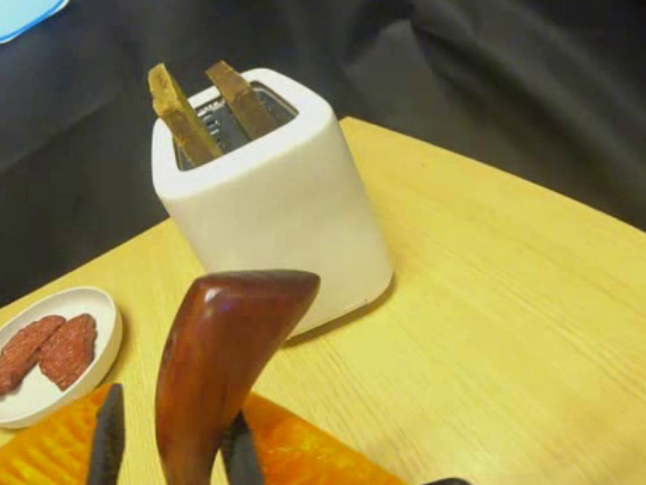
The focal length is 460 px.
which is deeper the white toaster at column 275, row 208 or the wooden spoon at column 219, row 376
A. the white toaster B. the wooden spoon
A
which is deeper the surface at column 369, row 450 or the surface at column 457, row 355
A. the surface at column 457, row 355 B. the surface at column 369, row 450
A
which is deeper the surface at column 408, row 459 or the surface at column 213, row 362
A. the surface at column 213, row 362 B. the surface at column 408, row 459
B
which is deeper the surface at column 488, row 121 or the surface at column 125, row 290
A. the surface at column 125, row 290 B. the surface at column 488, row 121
B
